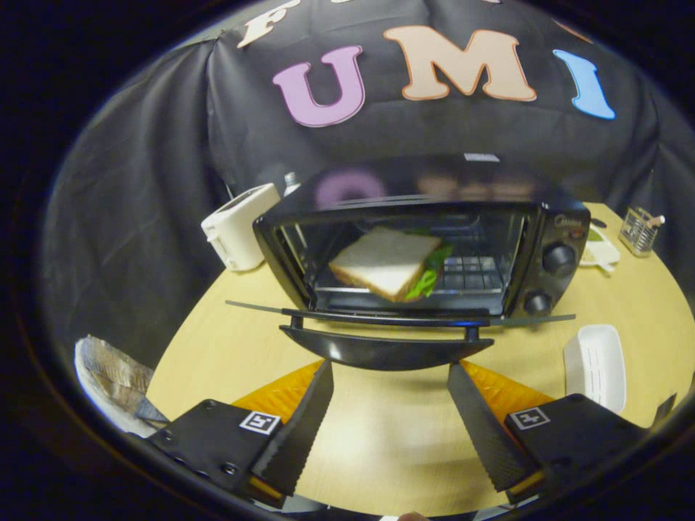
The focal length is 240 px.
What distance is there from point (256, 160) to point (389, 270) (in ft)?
2.46

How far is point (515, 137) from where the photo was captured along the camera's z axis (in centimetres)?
42.4

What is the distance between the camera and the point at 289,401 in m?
0.09

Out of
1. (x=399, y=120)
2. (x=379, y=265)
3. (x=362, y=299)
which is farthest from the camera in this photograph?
(x=399, y=120)

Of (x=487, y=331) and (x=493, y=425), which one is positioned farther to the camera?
(x=487, y=331)

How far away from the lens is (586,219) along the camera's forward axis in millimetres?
120

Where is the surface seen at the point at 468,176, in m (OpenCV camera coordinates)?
(0.123, -0.104, 0.212)

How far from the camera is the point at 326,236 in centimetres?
35.8

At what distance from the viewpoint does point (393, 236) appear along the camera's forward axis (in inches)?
11.43

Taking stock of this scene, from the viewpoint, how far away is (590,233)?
313mm

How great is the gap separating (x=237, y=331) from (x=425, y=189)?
1.335ft

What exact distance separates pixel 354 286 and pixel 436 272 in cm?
10.0

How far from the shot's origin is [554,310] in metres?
0.24

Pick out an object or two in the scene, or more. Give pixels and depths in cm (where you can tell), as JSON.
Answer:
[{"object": "sandwich", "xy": [389, 264], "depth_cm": 25.3}, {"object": "white toaster", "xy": [237, 227], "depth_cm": 49.2}, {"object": "small clear holder", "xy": [639, 230]}, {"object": "white oblong dish", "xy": [595, 365]}, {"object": "toaster oven", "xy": [425, 245], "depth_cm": 25.8}, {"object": "wire rack", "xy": [468, 275]}]

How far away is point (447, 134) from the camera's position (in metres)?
0.51

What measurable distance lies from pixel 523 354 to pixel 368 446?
232mm

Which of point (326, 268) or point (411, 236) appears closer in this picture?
point (411, 236)

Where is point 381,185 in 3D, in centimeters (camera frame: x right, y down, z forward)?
(3.2, -9.0, 23.5)
